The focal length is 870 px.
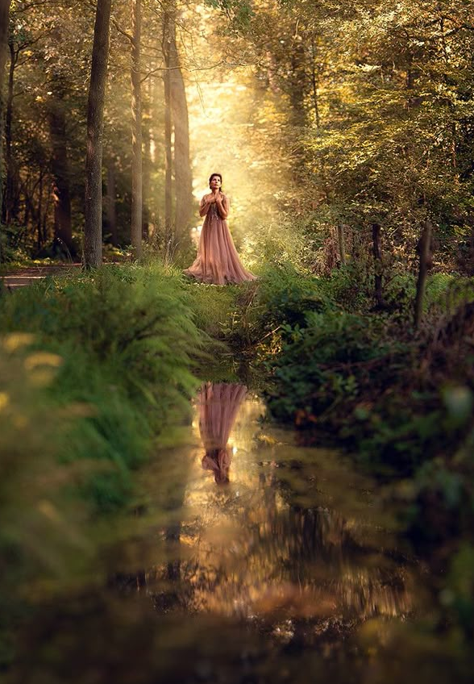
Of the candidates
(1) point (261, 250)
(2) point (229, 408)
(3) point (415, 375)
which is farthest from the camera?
(1) point (261, 250)

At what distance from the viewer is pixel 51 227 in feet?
148

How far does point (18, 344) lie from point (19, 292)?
3520mm

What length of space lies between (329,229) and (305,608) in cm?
1666

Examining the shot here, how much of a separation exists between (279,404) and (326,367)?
0.56 metres

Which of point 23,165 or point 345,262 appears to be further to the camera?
point 23,165

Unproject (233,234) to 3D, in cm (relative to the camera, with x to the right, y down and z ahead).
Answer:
(-13, -375, 3010)

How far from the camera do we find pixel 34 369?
5.89 m

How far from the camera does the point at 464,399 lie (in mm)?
3935

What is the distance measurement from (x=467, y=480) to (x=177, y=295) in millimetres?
7901

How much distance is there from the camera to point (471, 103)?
21720 millimetres

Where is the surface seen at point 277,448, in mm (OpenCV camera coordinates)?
(339, 891, 7276)

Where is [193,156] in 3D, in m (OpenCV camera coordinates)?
(-2.83, -12.13, 56.39)

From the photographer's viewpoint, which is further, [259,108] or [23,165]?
[23,165]

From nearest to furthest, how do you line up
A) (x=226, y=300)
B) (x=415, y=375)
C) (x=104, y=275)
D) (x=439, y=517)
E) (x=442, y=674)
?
(x=442, y=674)
(x=439, y=517)
(x=415, y=375)
(x=104, y=275)
(x=226, y=300)

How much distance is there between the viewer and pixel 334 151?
24.8 meters

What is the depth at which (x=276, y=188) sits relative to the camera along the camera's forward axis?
93.8ft

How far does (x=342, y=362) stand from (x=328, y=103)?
21.2 meters

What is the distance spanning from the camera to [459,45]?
2288 cm

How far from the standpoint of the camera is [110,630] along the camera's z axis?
3.94 m

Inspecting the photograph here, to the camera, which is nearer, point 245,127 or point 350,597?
point 350,597

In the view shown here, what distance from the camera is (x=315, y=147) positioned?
2423cm

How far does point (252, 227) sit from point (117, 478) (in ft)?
74.4
